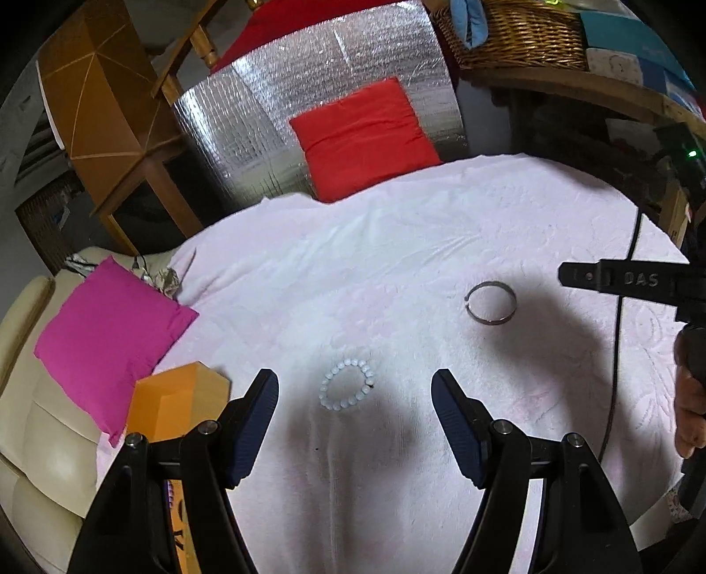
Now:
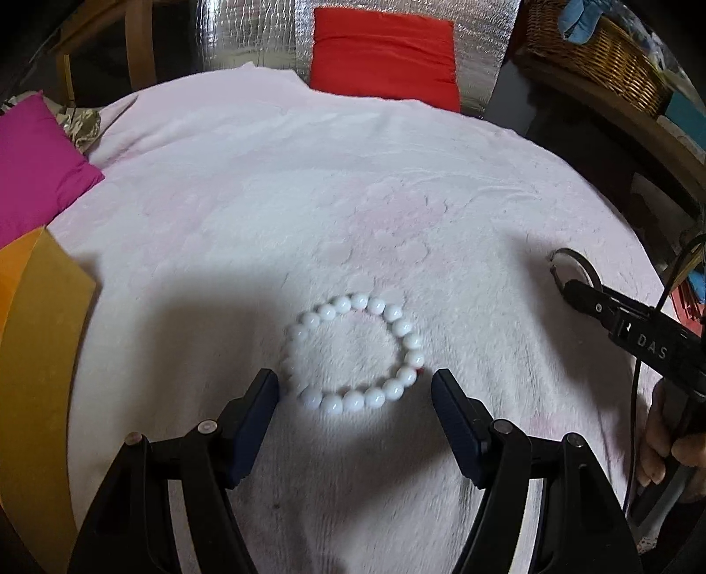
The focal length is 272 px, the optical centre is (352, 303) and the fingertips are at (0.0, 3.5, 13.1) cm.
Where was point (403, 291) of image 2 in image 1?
[368, 350]
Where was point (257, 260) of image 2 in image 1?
[305, 354]
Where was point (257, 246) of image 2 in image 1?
[304, 346]
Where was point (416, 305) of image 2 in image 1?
[374, 355]
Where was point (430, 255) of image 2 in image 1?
[384, 326]
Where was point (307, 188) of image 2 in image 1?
[322, 307]
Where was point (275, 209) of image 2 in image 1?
[309, 324]
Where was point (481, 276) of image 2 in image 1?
[412, 328]
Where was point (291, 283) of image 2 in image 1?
[321, 361]
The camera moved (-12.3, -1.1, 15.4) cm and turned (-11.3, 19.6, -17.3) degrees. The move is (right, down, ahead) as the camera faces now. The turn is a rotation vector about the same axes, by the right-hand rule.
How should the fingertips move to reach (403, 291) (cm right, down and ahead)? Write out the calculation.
Match in image 1: (368, 350)
Lens distortion: small
Corrected for the turn = (368, 350) rotated by (11.3, -19.6, 17.3) degrees = (267, 285)
Shift in x = 267 - 403 = -136 px
Pixels from centre = 267 - 352 = -85 px
Depth = (focal length * move right - pixels from centre * move ahead) / shift = (272 * (-12.3) - (-85) * 15.4) / (-136) = (-3345.6 - (-1309)) / (-136) = -2036.6 / (-136) = 15.0 cm
Right of the camera = (x - centre x) * depth / focal length = (403 - 352) * 15.0 / 272 = 2.8 cm
Down from the camera = (y - centre y) * depth / focal length = (291 - 303) * 15.0 / 272 = -0.7 cm
Offset = (right, down, depth) - fingertips = (2.8, -0.7, 15.0) - (0.0, 3.5, 13.1) = (2.8, -4.2, 1.9) cm
If I closed now, would that point be between the fingertips? no
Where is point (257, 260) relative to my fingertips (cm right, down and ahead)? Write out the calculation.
Match in image 1: (305, 354)
Lens distortion: small
Corrected for the turn = (305, 354) rotated by (11.3, -19.6, 17.3) degrees = (194, 270)
Shift in x = 194 - 257 = -63 px
Pixels from centre = 194 - 352 = -158 px
Depth = (focal length * move right - pixels from centre * move ahead) / shift = (272 * (-12.3) - (-158) * 15.4) / (-63) = (-3345.6 - (-2433.2)) / (-63) = -912.4 / (-63) = 14.5 cm
Right of the camera: about -5.4 cm
Down from the camera: about -2.4 cm
Offset = (right, down, depth) - fingertips = (-5.4, -2.4, 14.5) - (0.0, 3.5, 13.1) = (-5.4, -5.9, 1.4) cm
If I closed now, would that point be between the fingertips? no
